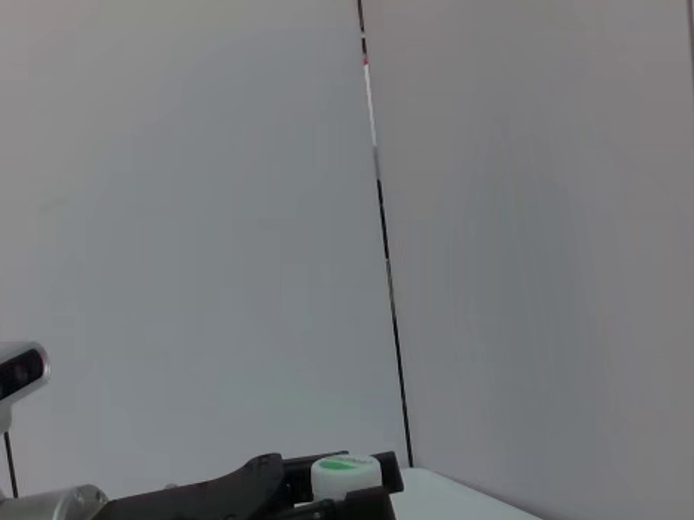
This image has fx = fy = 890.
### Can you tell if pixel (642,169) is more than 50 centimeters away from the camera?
Yes.

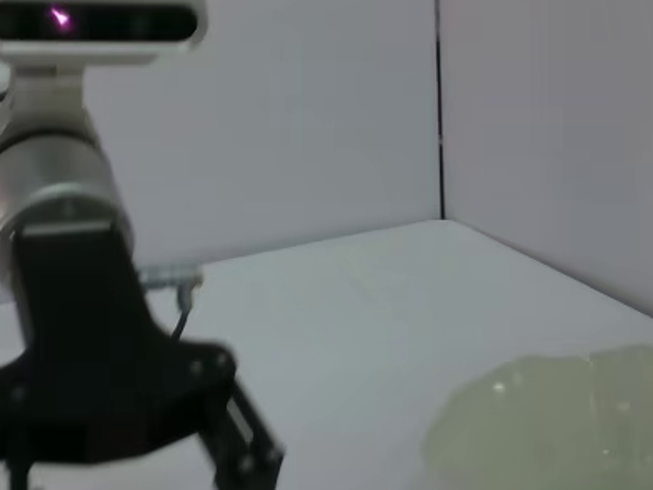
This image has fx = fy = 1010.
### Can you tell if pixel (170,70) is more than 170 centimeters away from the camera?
No.

